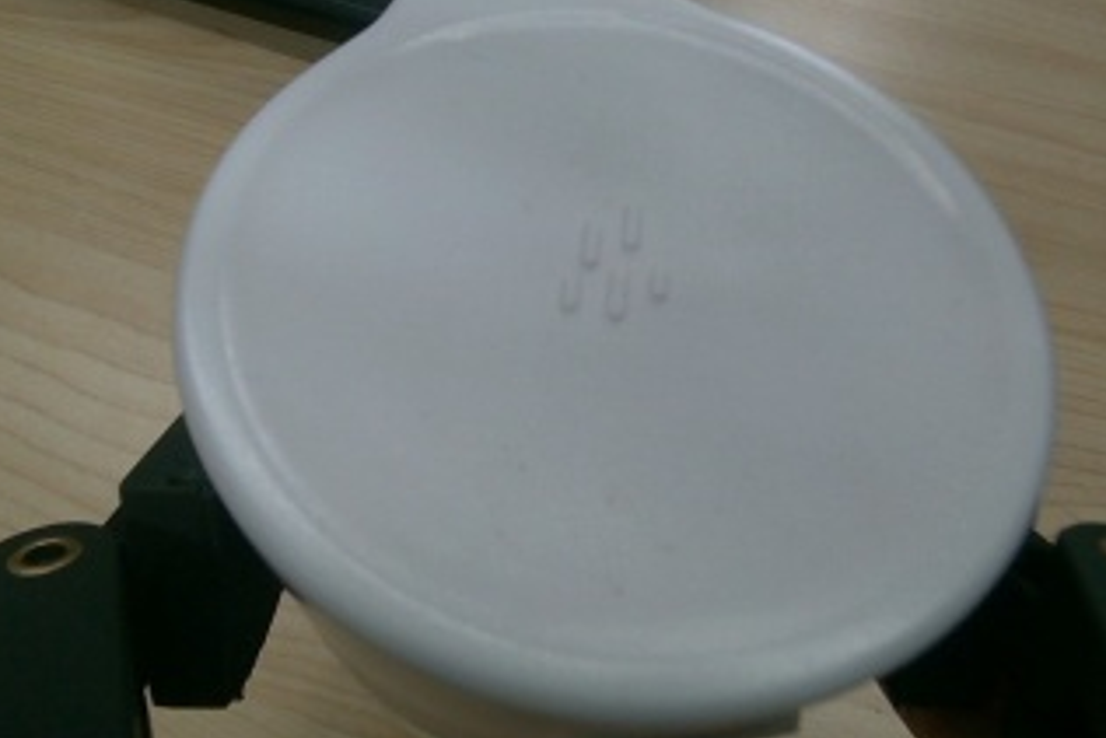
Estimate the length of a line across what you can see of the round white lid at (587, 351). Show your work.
True span ≈ 7.9 cm
Edge pixels: (297, 78), (911, 656)
Span in the image = √((911 - 297)² + (656 - 78)²) = 843 px
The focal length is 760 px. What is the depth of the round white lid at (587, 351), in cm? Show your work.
Depth = focal length · true span / span in the image = 760 · 7.9 / 843 = 7.1 cm
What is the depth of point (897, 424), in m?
0.07
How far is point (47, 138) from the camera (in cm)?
23.5
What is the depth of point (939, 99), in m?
0.25
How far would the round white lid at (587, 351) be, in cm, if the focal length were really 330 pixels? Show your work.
Depth = focal length · true span / span in the image = 330 · 7.9 / 843 = 3.1 cm
